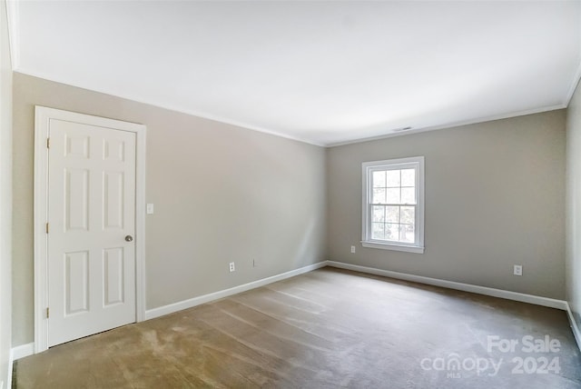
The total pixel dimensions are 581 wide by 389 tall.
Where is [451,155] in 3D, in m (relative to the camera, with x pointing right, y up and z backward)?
(2.38, 0.57, -4.17)

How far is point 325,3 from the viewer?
1604 mm

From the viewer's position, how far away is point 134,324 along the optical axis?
298 centimetres

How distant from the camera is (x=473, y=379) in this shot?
2088mm

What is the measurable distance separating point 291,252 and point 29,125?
146 inches

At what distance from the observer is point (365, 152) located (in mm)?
5137

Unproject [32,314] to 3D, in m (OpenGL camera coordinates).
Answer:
(-2.21, -1.03, -2.41)

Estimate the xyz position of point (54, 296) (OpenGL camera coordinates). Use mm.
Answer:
(-2105, -913, -2520)

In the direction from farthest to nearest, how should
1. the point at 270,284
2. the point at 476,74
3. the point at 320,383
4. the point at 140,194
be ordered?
the point at 270,284 → the point at 140,194 → the point at 476,74 → the point at 320,383

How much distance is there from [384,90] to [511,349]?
2.65m

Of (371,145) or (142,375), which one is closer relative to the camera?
(142,375)

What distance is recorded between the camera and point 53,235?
99.4 inches

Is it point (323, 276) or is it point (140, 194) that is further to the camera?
point (323, 276)

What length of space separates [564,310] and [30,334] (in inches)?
215

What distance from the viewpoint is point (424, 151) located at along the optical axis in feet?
14.6

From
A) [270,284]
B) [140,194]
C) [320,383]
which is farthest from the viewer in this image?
[270,284]

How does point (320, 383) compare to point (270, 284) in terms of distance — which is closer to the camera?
point (320, 383)

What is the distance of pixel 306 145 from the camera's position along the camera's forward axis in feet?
17.3

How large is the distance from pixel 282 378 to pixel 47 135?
2835 millimetres

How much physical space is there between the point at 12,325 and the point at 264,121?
332 cm

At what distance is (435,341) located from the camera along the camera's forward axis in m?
2.63

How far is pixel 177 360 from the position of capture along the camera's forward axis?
2.32 m

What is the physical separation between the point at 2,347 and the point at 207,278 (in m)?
2.21
